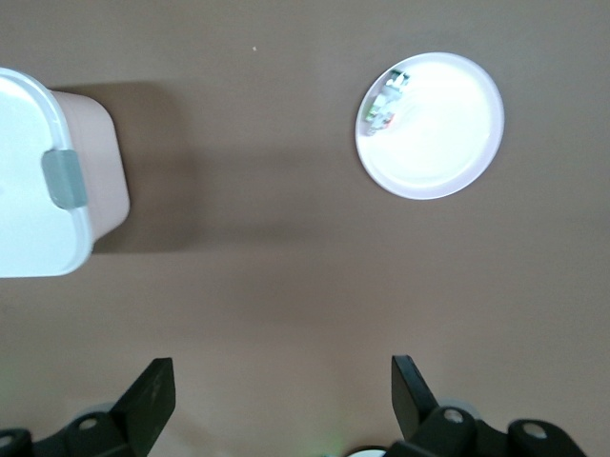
(1) To pick up the plate, how wide is it across? (Unit: cm)
Solution: 18.7 cm.
